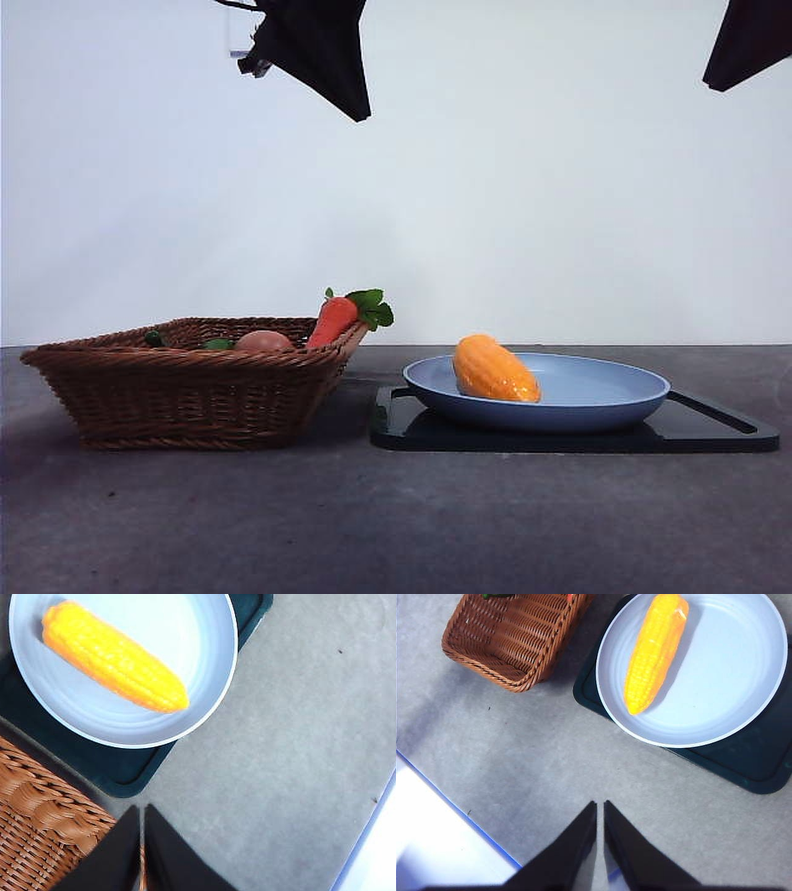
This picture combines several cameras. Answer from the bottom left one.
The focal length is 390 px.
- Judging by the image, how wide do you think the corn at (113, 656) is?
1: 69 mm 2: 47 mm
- 2: 47 mm
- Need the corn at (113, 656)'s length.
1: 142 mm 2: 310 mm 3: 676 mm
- 1: 142 mm
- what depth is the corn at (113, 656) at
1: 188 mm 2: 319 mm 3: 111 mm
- 2: 319 mm
